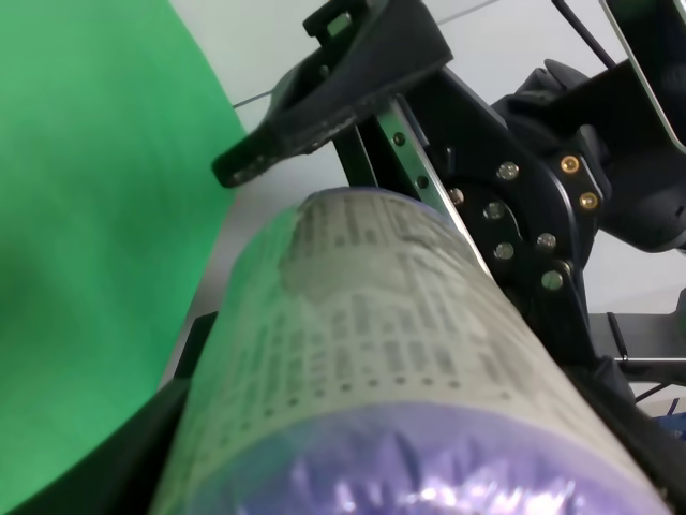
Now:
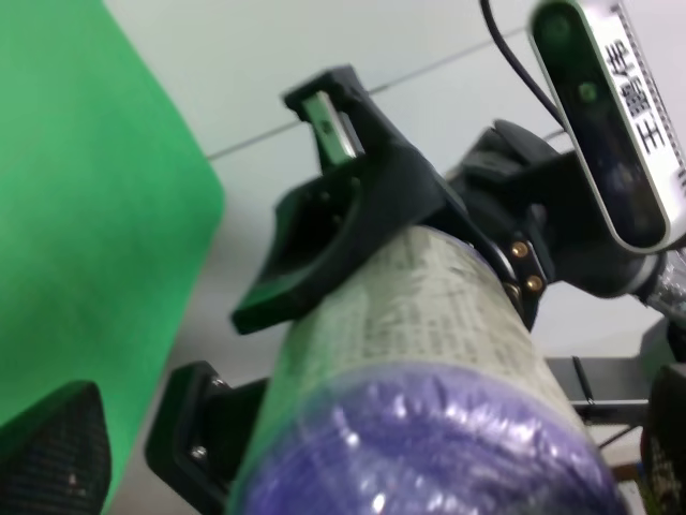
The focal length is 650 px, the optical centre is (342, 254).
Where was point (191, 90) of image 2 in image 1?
[215, 32]
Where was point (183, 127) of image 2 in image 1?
[207, 70]
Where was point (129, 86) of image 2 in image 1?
[152, 24]
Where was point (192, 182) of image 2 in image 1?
[216, 128]
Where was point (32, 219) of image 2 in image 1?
[55, 158]
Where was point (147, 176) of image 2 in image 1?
[171, 119]
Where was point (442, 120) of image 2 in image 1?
[475, 68]
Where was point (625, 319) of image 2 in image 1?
[655, 279]
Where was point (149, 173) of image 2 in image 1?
[173, 116]
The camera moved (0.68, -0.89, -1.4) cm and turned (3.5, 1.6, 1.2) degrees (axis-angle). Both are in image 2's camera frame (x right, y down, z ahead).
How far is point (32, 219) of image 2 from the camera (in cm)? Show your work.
Match in image 1: (55, 158)
Lens distortion: small
Corrected for the turn = (55, 158) rotated by (-3.5, -1.6, -1.2) degrees = (34, 204)
Parallax in y = 204 - 219 = -15 px
Pixels from centre = 204 - 254 = -50 px
Depth = (focal length * move down - pixels from centre * move ahead) / parallax = (650 * (-0.89) - (-50) * (-1.4)) / (-15) = (-578.5 - 70) / (-15) = -648.5 / (-15) = 43.2 cm
